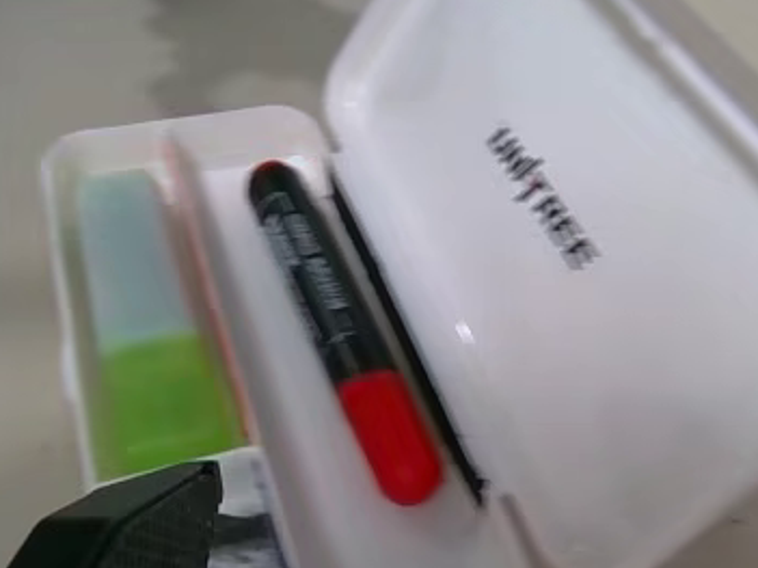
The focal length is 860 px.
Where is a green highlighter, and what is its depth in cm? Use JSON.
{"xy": [165, 411], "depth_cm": 21.2}
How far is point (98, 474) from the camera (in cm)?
20.1
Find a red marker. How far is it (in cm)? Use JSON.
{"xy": [391, 433], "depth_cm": 21.1}
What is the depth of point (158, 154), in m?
0.281
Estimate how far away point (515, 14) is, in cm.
22.4
